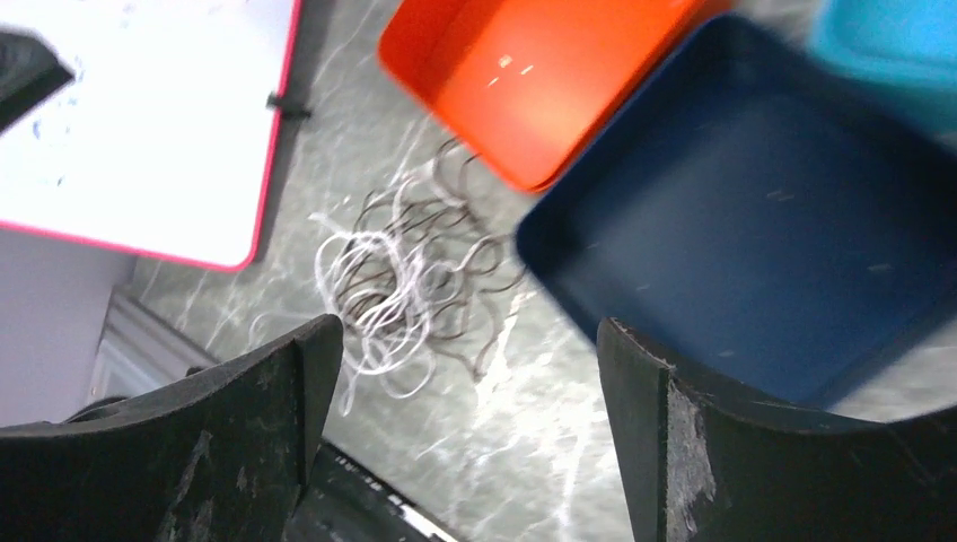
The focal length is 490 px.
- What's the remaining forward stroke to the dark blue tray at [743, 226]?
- 0.130 metres
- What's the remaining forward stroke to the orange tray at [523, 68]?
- 0.274 metres
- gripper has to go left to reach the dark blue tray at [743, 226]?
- No
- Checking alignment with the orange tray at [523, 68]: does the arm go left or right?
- Right
